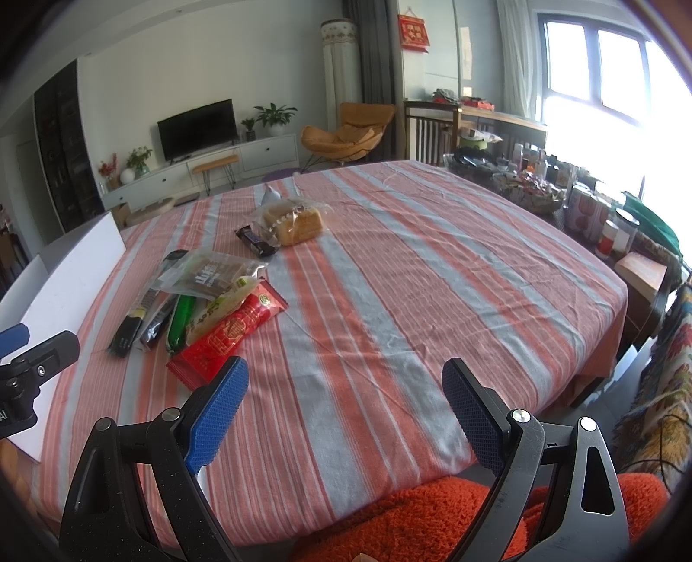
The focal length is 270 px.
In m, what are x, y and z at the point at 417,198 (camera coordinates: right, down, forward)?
(0.154, -0.181, 0.518)

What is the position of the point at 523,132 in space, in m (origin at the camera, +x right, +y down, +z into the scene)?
(2.083, -1.770, 2.153)

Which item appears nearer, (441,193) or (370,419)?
(370,419)

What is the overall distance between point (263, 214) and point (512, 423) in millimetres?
403

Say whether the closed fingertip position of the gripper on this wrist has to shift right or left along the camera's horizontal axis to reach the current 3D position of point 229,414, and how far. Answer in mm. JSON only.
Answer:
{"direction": "left", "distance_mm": 44}

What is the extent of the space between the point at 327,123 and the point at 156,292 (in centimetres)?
303.6

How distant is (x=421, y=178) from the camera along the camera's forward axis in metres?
0.63

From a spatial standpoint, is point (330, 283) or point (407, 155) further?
point (407, 155)

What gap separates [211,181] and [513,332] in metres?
2.99

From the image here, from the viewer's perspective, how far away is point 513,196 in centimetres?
65.6

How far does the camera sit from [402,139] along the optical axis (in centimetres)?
230.7

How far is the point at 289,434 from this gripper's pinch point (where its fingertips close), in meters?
0.10

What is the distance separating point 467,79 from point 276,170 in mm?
2500

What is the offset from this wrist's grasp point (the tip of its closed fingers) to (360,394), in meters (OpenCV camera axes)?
(0.013, 0.051, 0.074)

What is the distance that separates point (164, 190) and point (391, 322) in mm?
3051

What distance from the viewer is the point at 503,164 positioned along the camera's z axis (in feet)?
2.75

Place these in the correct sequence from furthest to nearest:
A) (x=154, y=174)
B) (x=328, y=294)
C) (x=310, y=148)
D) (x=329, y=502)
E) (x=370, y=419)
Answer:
(x=154, y=174) > (x=310, y=148) > (x=328, y=294) > (x=370, y=419) > (x=329, y=502)

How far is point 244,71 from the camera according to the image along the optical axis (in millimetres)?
2059

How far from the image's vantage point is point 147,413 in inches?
7.21

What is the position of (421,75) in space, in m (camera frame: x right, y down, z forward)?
(0.782, -2.074, 1.941)

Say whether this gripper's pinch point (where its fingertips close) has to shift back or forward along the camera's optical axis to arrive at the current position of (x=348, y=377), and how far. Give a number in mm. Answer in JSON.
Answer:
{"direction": "forward", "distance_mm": 88}

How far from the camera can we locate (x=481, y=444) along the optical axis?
0.222ft

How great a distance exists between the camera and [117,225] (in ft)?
6.52

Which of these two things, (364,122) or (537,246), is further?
(364,122)

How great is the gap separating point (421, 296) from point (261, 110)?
3.03 metres

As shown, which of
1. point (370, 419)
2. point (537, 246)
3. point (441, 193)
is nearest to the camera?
point (370, 419)

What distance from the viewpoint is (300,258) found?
1.200 ft
